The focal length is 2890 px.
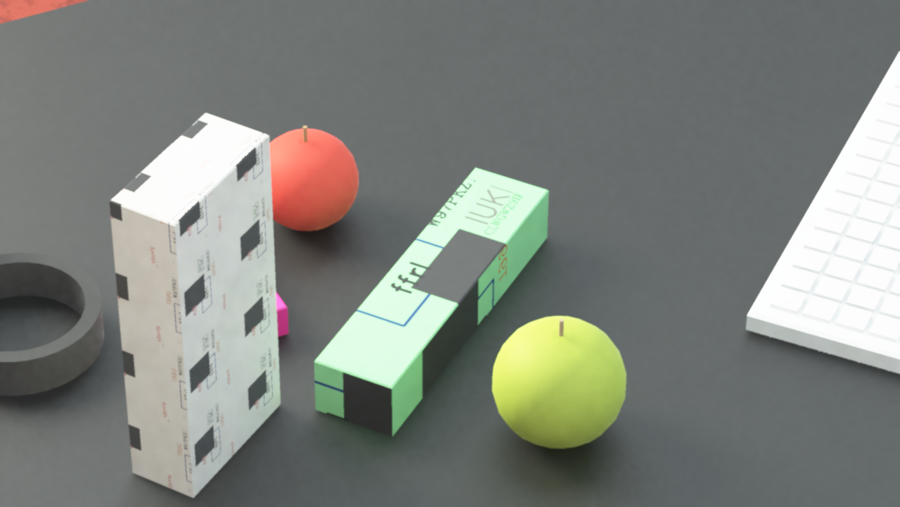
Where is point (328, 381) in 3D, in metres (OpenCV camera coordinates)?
(-0.064, 0.067, 1.528)

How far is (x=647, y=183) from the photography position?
170.4 centimetres

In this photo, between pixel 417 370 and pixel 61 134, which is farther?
pixel 61 134

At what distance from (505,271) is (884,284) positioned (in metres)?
0.210

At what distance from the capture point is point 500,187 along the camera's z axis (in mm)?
1642

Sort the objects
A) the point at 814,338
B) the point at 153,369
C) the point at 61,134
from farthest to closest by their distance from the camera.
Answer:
the point at 61,134
the point at 814,338
the point at 153,369

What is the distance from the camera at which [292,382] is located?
1.564 meters

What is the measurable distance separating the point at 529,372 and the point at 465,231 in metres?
0.148

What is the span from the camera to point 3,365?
1541 mm

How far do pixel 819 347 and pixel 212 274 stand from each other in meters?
0.356

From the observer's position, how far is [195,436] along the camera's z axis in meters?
1.472

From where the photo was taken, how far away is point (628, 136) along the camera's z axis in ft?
5.710

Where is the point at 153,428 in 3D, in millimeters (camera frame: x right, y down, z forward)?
(-151, 89, 1477)

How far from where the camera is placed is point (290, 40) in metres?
1.817

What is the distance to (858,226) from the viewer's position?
64.80 inches

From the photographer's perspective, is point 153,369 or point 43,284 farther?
point 43,284

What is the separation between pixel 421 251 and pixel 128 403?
0.677 ft

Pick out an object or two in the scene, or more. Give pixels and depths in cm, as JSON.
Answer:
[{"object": "box", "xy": [431, 302], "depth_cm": 156.2}]
